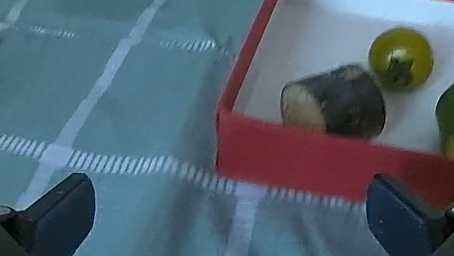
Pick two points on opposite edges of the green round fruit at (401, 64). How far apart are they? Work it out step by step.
Physical size ≈ 3.3 cm
Edge pixels: (393, 28), (408, 90)
Size in pixels = √((408 - 393)² + (90 - 28)²) = 64 px
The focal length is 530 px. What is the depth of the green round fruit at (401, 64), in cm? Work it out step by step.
Depth = focal length × physical size / size in pixels = 530 × 3.3 / 64 = 27.3 cm
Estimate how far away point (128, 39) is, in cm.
31.6
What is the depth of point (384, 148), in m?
0.188
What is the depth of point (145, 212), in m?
0.198
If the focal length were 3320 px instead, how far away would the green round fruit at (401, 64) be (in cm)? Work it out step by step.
Depth = focal length × physical size / size in pixels = 3320 × 3.3 / 64 = 171.2 cm
